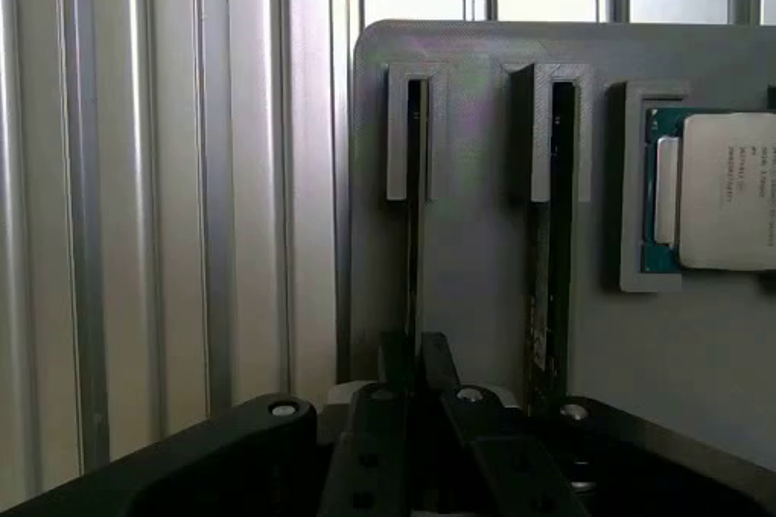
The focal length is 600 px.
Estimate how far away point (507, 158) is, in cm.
17.1
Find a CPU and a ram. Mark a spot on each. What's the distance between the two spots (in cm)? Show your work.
CPU: at (744, 190), depth ≈ 15.7 cm
Ram: at (414, 221), depth ≈ 15.9 cm
Difference in the image plane ≈ 8.8 cm
Depth difference = 15.9 − 15.7 = 0.2 cm
Distance = √(difference in the image plane² + depth difference²) = √(8.8² + 0.2²) = 8.8 cm
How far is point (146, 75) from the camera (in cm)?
17.9
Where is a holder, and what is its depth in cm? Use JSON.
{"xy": [487, 266], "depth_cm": 17.2}
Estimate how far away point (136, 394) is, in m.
0.181
